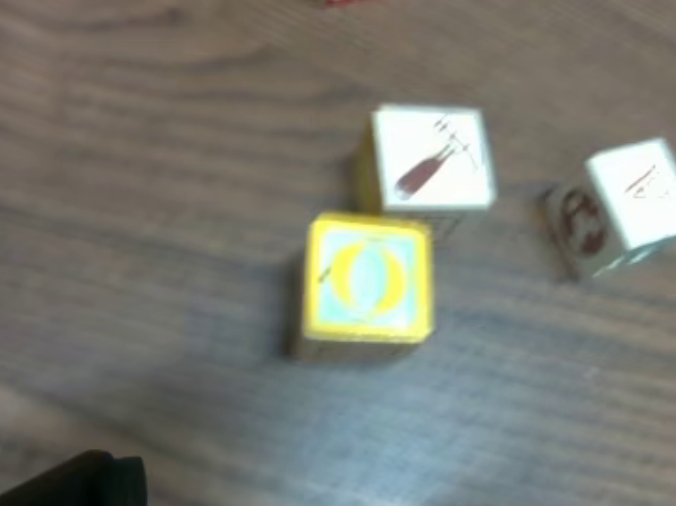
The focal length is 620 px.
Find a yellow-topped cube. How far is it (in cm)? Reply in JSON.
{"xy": [369, 261], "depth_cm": 14.9}
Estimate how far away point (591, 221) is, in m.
0.187
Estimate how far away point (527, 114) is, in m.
0.220
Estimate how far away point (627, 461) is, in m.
0.184
